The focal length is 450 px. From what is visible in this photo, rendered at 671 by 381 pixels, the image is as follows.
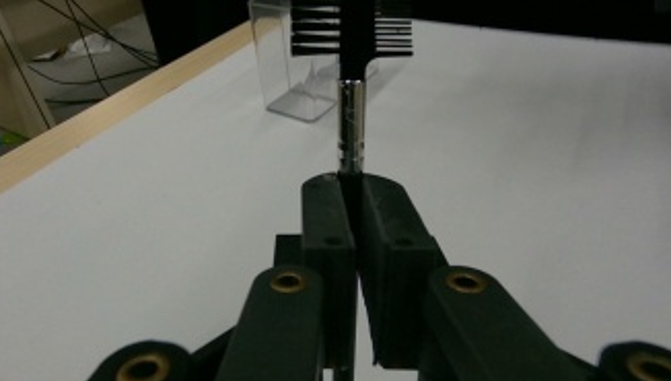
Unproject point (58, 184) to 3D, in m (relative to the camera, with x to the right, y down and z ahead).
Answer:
(-0.223, -0.005, 0.348)

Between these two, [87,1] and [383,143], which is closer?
[383,143]

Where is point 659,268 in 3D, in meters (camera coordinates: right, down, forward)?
(0.186, 0.045, 0.265)

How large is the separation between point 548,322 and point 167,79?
47.4 cm

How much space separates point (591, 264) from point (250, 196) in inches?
8.83

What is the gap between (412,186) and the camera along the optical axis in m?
0.329

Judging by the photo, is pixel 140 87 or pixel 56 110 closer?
pixel 140 87

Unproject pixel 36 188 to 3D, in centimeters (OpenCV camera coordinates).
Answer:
(-24.0, -0.2, 34.4)

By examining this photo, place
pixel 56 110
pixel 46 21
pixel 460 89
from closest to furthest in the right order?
1. pixel 460 89
2. pixel 46 21
3. pixel 56 110

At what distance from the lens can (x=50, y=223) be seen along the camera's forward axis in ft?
1.024

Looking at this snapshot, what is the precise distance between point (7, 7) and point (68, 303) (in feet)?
4.768

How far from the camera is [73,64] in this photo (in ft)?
6.261

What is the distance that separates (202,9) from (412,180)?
4.050 feet

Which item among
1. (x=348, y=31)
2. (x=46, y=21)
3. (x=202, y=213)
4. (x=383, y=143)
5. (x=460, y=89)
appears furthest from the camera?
(x=46, y=21)

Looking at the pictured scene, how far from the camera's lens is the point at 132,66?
1.734 meters

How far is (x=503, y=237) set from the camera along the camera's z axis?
0.947ft

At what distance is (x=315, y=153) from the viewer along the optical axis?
1.202 feet

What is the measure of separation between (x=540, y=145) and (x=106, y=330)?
33.5 cm

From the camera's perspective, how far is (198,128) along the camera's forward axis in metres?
0.404

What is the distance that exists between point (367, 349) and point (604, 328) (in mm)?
122

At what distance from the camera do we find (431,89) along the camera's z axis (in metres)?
0.443

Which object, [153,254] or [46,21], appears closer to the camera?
[153,254]

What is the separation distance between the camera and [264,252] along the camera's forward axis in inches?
11.23
